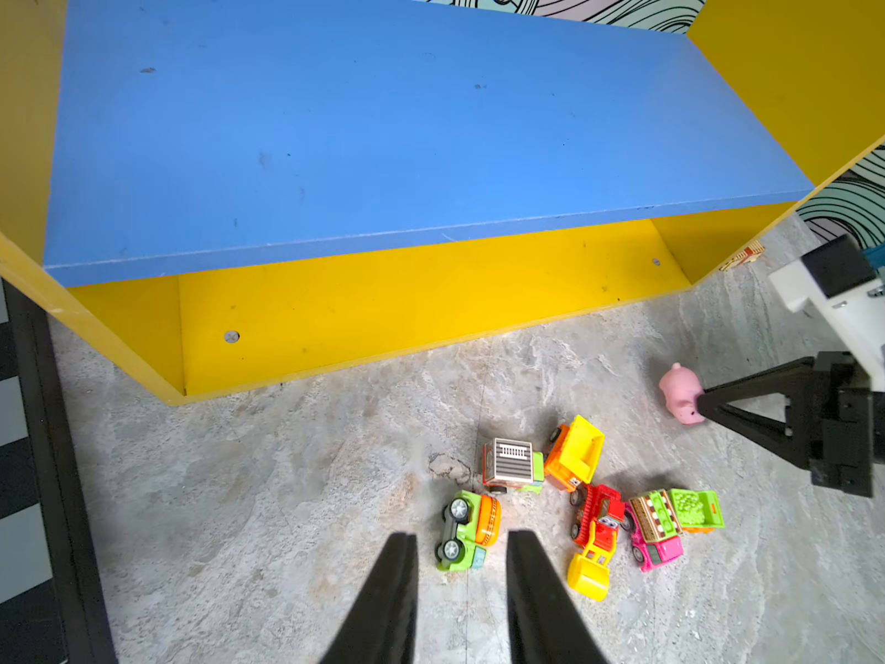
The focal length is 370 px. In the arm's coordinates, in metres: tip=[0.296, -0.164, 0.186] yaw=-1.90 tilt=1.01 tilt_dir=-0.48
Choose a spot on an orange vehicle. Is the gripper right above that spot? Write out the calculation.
Orange vehicle: at (577, 441)
Spot straight below the gripper: (400, 559)
Offset right in the image: about 0.126 m
Offset up in the image: about 0.074 m
Image right, in the arm's axes = (cos(yaw), sin(yaw)) = (cos(-1.90), sin(-1.90)) = (-0.323, -0.946)
Image up, in the arm's axes = (-sin(yaw), cos(yaw)) = (0.946, -0.323)
Move = offset right * image right + offset up * image up = 0.126 * (-0.323, -0.946) + 0.074 * (0.946, -0.323) = (0.029, -0.143) m
Target = tip + move = (0.296, -0.164) + (0.029, -0.143) = (0.325, -0.307) m
Length of the move = sqrt(0.029^2 + (-0.143)^2) = 0.146 m
Lined up (within 0.02 m)? 0.146 >= 0.02, so no
